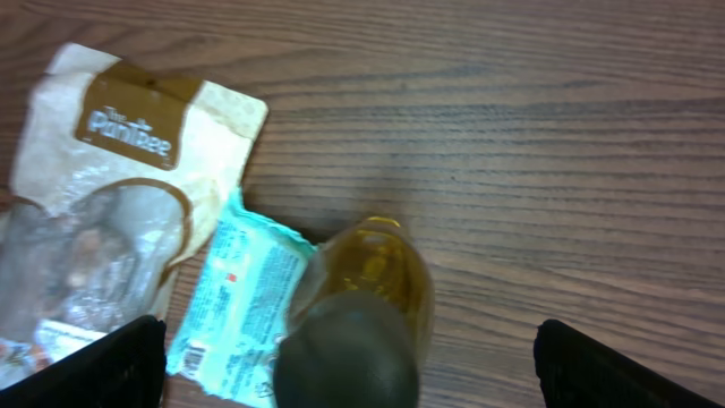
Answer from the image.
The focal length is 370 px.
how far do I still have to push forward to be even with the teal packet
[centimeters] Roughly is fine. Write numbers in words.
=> ten centimetres
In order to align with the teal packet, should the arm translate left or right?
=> left
